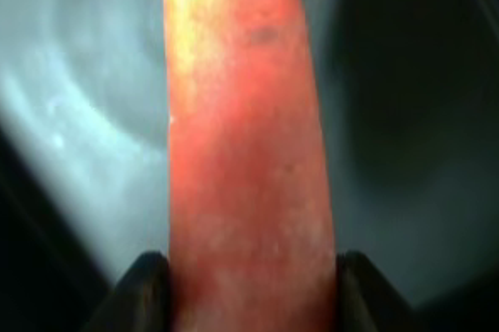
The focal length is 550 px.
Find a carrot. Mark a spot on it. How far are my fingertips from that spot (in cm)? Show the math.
Where the fingertips would meet: at (249, 280), depth ≈ 9.5 cm
Carrot: at (248, 192), depth ≈ 7.8 cm
Ahead = object depth - fingertip depth = 7.8 - 9.5 = -1.7 cm
Right of the fingertips ≈ 0.0 cm
Down from the fingertips ≈ -1.8 cm
Straight-line distance = √(ahead² + right² + down²) = √((-1.7)² + 0.0² + (-1.8)²) = 2.5 cm
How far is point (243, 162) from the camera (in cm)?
7.9
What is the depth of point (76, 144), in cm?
17.5
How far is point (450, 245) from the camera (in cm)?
18.0
